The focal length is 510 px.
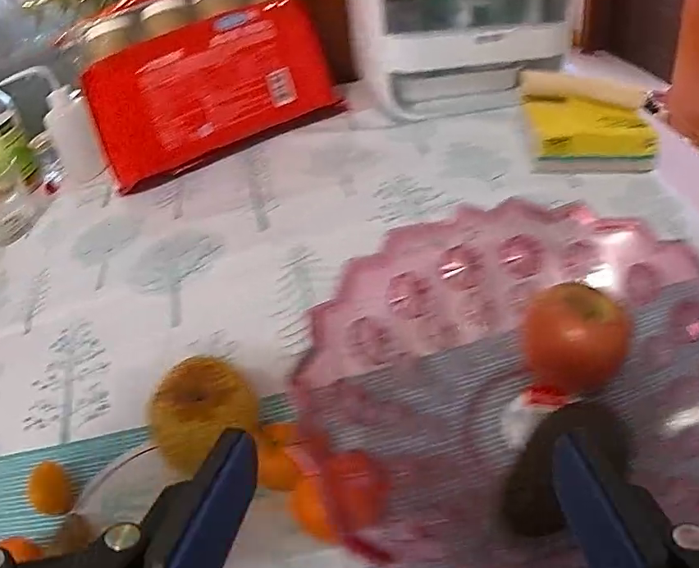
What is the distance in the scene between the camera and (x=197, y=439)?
25.4 cm

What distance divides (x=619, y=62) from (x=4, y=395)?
134.92 inches

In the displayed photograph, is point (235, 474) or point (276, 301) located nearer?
point (235, 474)

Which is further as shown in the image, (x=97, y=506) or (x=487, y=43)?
(x=487, y=43)

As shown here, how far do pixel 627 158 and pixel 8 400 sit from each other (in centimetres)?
63.3

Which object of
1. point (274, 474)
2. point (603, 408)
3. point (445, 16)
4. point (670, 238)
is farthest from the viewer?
point (445, 16)

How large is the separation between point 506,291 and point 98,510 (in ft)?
1.028

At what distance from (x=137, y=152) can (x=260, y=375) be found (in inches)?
12.99

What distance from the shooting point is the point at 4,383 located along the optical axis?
0.365 meters

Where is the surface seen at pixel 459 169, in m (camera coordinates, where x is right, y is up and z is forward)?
(0.111, 0.117, 0.494)

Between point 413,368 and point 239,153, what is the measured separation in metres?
0.389

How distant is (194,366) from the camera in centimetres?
27.9

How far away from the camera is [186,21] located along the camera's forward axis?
50.3 centimetres

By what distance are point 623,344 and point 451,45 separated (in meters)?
0.389

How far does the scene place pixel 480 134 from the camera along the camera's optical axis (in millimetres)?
545

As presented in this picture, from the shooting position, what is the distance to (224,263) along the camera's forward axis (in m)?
0.434

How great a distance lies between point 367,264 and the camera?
1.005 ft

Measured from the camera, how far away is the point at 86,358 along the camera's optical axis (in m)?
0.375

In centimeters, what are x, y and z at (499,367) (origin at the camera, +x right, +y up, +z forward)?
(9.7, -5.4, 31.2)

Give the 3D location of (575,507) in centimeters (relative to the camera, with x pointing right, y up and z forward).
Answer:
(4.7, -4.8, 9.1)

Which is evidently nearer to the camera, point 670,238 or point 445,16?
point 670,238

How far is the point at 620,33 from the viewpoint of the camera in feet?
8.672

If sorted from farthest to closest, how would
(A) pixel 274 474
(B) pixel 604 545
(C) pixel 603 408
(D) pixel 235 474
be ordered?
(A) pixel 274 474 → (C) pixel 603 408 → (D) pixel 235 474 → (B) pixel 604 545
